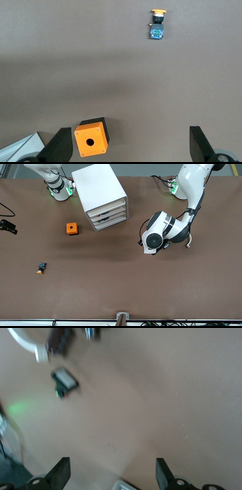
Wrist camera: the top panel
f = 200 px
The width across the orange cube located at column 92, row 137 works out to 8.5 centimetres.
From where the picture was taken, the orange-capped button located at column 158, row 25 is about 52.8 centimetres away.
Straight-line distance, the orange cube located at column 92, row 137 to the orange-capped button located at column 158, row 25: 34.8 centimetres.
